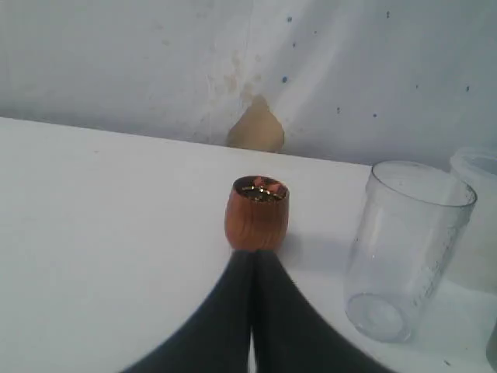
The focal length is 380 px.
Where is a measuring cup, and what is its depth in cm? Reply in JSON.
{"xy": [403, 248], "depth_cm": 30.6}
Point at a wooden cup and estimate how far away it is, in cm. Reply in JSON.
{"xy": [256, 214], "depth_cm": 40.5}
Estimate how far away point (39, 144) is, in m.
0.645
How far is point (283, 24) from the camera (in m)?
0.679
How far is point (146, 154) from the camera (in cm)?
67.0
